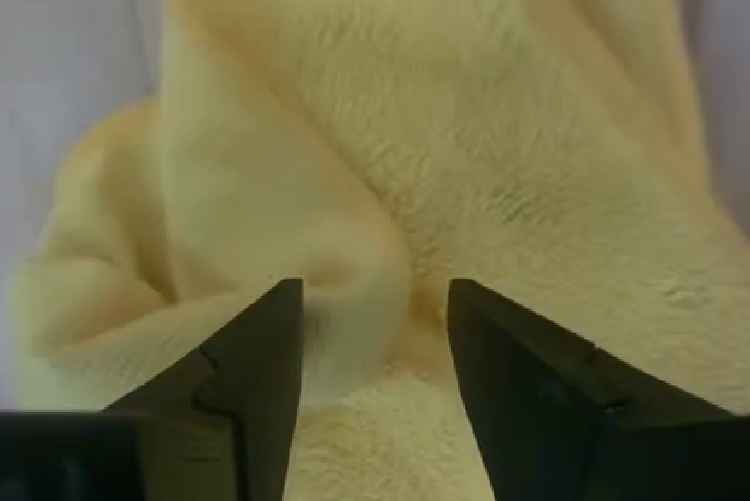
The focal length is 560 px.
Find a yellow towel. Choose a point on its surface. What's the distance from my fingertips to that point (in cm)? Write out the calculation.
Where the fingertips would meet: pixel (377, 297), depth ≈ 10.9 cm
Yellow towel: pixel (417, 125), depth ≈ 11.4 cm
Ahead = object depth − fingertip depth = 11.4 − 10.9 = 0.5 cm
Right of the fingertips ≈ 0.9 cm
Down from the fingertips ≈ -3.4 cm
Total distance = √(ahead² + right² + down²) = √(0.5² + 0.9² + (-3.4)²) = 3.6 cm
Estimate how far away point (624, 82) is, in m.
0.10
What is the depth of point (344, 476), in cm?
14.9
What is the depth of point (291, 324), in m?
0.09
